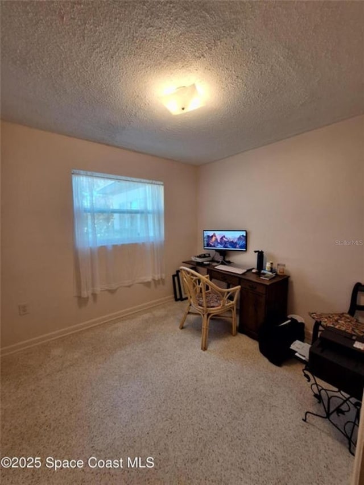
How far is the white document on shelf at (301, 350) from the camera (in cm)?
161.6
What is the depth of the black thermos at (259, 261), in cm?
250.6
